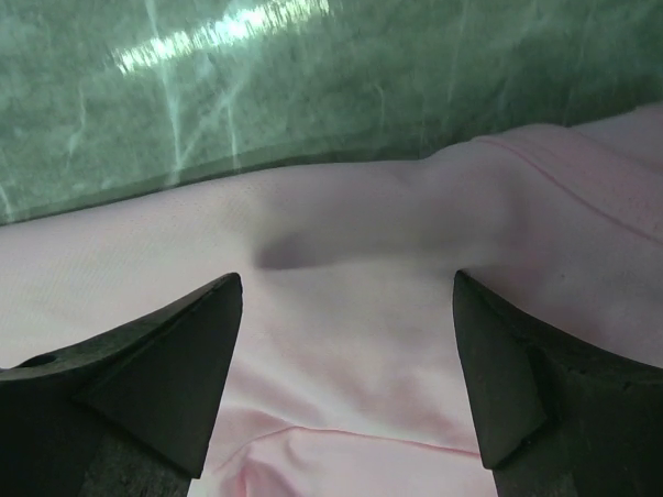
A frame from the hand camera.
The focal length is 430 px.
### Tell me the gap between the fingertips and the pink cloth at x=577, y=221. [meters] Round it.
0.08

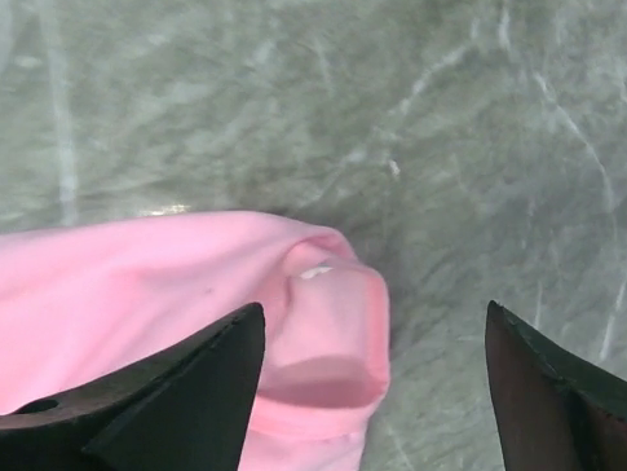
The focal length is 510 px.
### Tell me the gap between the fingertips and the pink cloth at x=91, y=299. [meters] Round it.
0.14

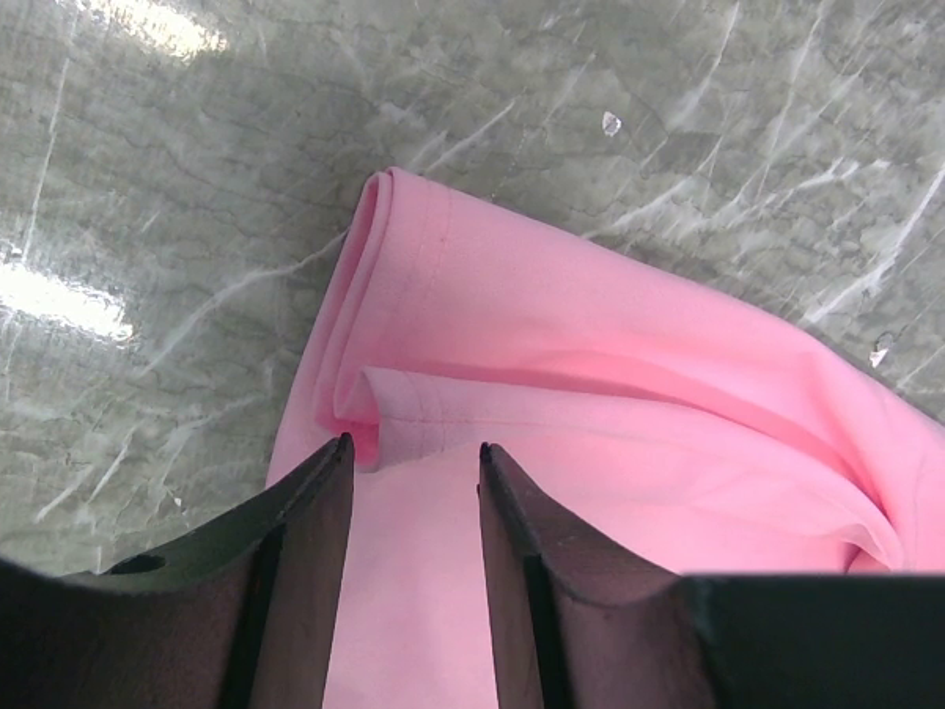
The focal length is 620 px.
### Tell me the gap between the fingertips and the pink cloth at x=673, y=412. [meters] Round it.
0.12

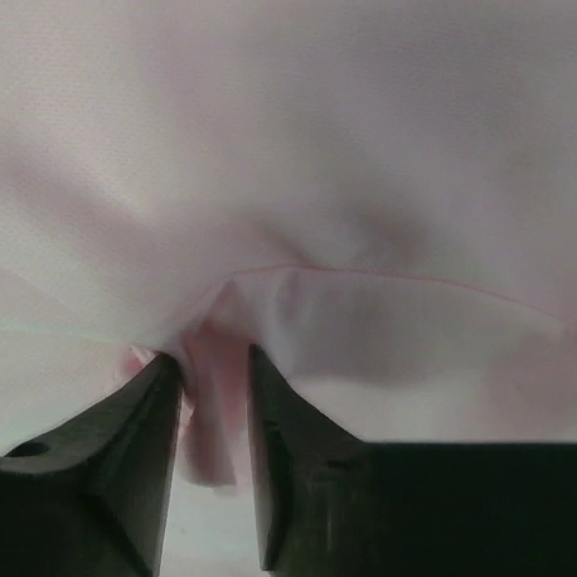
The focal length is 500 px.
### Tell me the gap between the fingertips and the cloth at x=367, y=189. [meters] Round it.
0.07

